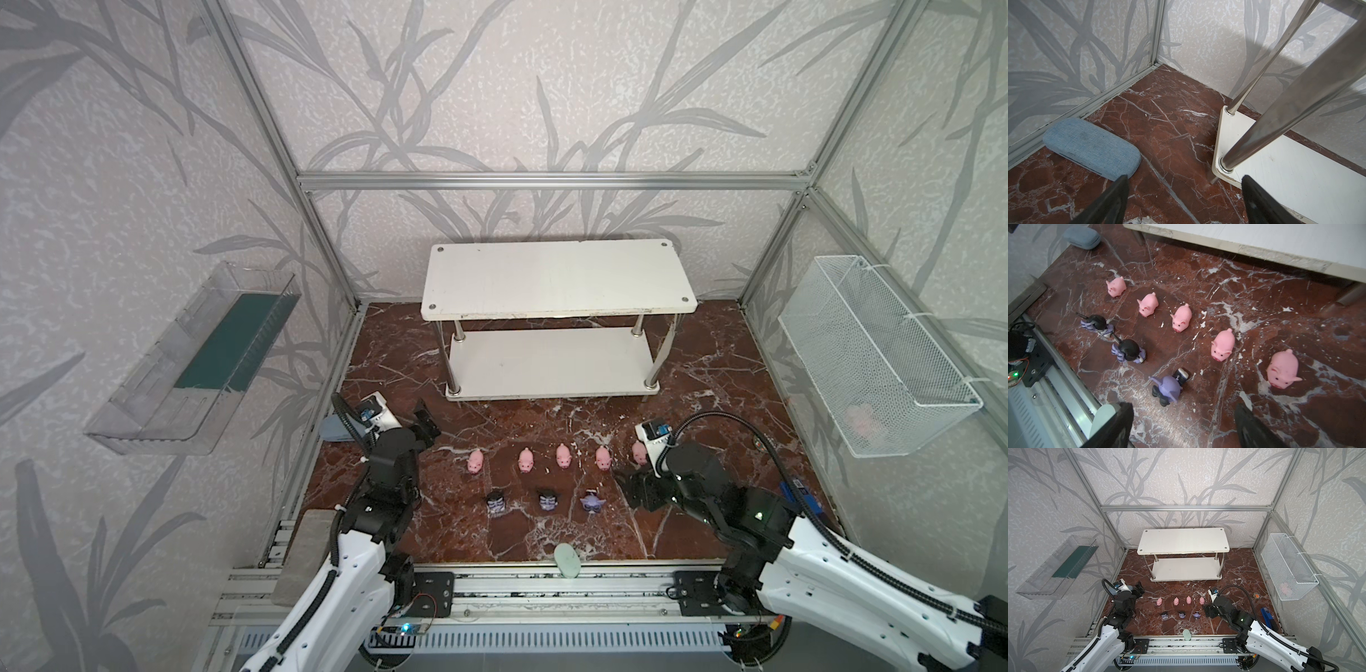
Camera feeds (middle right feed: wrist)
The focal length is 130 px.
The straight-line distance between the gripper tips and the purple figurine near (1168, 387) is 0.09m.
